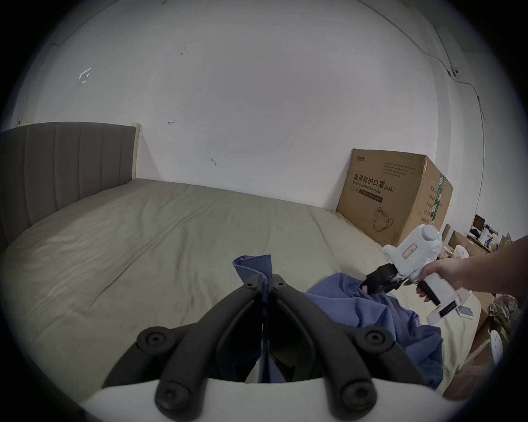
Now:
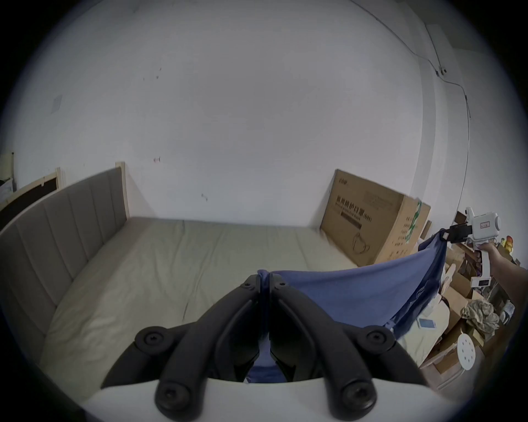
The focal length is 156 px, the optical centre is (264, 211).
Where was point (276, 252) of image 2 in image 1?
[285, 217]
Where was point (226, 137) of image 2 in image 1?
[241, 104]
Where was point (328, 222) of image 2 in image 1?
[345, 204]
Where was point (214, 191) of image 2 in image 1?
[224, 156]
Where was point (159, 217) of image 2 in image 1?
[164, 181]
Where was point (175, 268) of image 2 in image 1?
[163, 211]
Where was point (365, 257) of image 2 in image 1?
[388, 233]
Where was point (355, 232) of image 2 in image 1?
[376, 207]
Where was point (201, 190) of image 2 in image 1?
[211, 154]
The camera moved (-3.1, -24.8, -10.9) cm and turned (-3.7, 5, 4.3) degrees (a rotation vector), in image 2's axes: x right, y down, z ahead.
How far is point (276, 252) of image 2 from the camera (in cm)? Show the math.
Match in image 1: (285, 217)
Lens distortion: small
With the camera's turn undone = (285, 217) rotated by (3.7, -5, -4.3) degrees = (271, 206)
Disparity in y = 206 − 252 = -46 px
Pixels from centre = 206 − 211 = -5 px
Depth = (focal length × move down − pixels from centre × move ahead) ÷ disparity = (156 × (-24.8) − (-5) × (-10.9)) ÷ (-46) = (-3868.8 − 54.5) ÷ (-46) = -3923.3 ÷ (-46) = 85.3 cm
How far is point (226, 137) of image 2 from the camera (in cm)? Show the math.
Match in image 1: (241, 104)
Lens distortion: too large to triangulate
Estimated depth ≈ 86.1 cm
